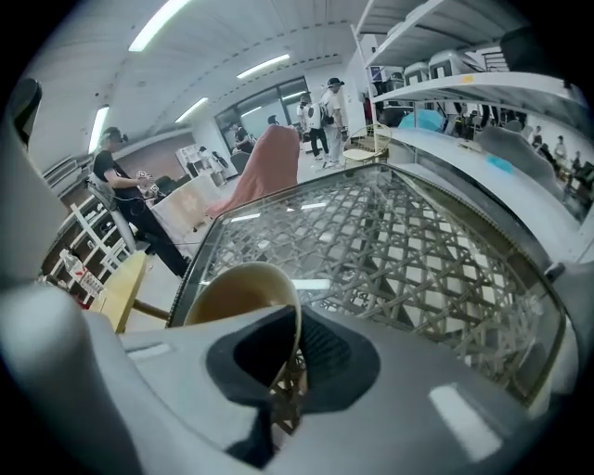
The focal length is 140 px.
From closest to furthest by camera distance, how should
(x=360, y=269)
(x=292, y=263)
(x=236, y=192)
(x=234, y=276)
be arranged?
(x=234, y=276), (x=360, y=269), (x=292, y=263), (x=236, y=192)

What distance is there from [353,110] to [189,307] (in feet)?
16.561

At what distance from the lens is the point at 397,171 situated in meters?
0.355

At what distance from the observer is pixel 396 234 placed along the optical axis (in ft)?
0.678

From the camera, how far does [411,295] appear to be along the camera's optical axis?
135mm

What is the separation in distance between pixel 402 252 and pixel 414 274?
0.038m

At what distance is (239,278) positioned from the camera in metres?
0.123

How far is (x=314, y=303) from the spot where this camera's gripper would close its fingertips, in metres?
0.074

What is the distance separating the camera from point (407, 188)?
0.936 feet

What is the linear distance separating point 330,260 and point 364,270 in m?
0.052

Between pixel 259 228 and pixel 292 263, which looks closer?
pixel 292 263

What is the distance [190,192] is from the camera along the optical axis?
1.341m

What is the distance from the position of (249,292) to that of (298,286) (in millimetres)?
84

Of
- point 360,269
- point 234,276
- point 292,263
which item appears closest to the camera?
point 234,276

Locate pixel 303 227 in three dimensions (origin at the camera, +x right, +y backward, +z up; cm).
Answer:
(0.8, -28.7, 2.0)

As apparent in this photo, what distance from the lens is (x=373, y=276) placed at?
0.171m

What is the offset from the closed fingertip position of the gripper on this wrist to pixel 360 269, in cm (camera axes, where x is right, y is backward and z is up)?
(9.3, -7.8, 0.8)

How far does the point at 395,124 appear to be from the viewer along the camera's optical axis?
261.1cm

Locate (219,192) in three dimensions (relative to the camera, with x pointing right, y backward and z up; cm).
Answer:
(-108.8, -171.4, 61.2)

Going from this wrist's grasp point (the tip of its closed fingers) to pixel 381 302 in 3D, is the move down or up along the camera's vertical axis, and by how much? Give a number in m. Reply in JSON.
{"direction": "down", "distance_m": 0.025}

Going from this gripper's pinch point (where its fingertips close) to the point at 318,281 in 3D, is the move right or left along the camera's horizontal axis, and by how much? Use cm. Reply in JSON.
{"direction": "right", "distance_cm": 3.4}

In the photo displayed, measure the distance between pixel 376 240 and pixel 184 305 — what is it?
0.360 metres

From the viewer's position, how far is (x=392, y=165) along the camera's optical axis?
38.8 cm

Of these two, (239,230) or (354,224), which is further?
(239,230)

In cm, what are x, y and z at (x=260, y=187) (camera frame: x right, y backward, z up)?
(-20.3, -69.5, 25.9)

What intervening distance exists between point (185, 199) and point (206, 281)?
158.9 centimetres

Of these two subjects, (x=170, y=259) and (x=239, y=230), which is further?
(x=170, y=259)
